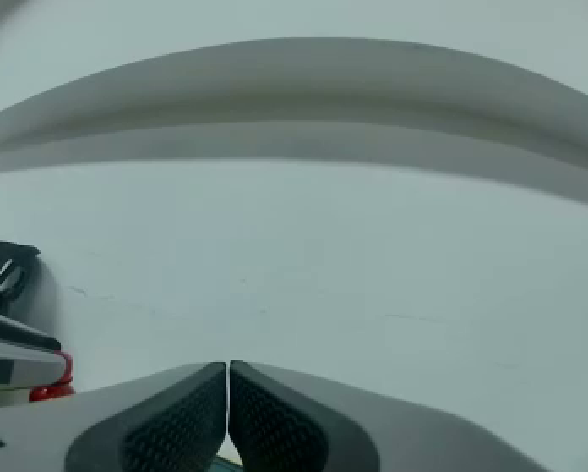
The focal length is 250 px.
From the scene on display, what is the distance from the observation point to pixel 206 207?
19.59 inches

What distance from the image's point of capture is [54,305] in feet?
1.486

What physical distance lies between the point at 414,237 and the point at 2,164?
54.48 inches

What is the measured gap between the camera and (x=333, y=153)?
1.688 feet

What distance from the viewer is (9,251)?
13.67 inches

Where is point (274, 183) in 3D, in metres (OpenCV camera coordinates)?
(-0.037, -0.104, 0.503)

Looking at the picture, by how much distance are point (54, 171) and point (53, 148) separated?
107 mm

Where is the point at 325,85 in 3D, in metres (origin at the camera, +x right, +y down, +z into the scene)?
(0.075, -0.309, 0.497)

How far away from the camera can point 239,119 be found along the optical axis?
1.776ft

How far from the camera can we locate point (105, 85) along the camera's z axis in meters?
0.450

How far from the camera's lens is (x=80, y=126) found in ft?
1.884

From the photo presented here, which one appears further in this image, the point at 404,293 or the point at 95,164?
the point at 95,164

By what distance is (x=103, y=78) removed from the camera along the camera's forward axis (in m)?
0.426

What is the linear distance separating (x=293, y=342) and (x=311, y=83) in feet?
1.660

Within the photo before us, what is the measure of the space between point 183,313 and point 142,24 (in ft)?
2.198

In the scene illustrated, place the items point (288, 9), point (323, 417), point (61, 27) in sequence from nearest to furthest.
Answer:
point (323, 417)
point (288, 9)
point (61, 27)

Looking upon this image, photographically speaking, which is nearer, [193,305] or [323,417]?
[323,417]

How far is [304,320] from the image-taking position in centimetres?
44.3

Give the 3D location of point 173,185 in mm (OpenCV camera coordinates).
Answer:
(-262, -115, 512)

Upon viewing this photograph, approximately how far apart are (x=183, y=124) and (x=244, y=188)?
0.798 ft

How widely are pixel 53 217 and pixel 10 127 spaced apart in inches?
19.31

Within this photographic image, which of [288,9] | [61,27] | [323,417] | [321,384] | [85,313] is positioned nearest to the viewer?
[323,417]

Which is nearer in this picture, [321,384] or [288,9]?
[321,384]
